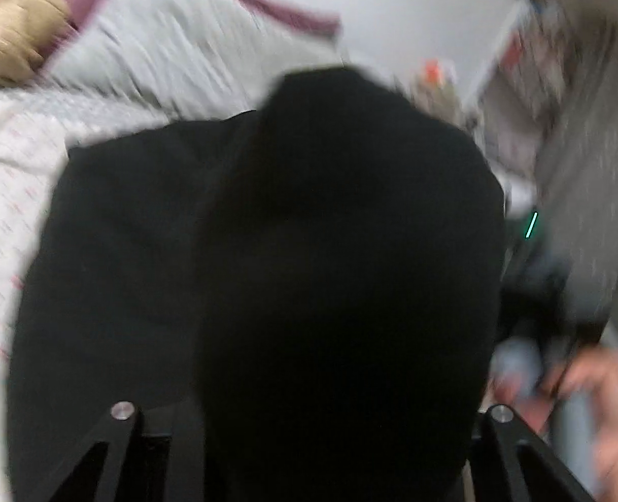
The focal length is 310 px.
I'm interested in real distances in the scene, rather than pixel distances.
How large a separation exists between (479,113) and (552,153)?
1.008 metres

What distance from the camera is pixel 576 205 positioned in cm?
159.5

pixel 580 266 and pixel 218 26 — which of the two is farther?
pixel 580 266

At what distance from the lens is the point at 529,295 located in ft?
0.470

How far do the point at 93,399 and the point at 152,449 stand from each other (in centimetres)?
16.0

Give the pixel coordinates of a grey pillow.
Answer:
(163, 50)

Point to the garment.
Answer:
(325, 263)

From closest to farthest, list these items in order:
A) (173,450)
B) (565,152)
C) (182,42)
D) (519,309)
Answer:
(173,450) → (519,309) → (182,42) → (565,152)

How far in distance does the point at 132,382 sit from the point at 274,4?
122.9 cm

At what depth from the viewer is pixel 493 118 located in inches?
64.41

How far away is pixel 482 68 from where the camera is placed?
1.366 m

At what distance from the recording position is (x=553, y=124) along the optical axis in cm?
179.5

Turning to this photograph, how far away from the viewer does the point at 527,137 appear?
182.0cm

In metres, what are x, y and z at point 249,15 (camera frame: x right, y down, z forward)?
(-0.183, -0.713, 0.741)

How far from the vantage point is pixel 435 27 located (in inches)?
45.23

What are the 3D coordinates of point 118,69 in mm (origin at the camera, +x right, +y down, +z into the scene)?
(-456, -433, 551)

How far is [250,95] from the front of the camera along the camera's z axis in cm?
78.5

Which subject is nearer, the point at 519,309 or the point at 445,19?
the point at 519,309

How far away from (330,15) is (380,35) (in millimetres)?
260
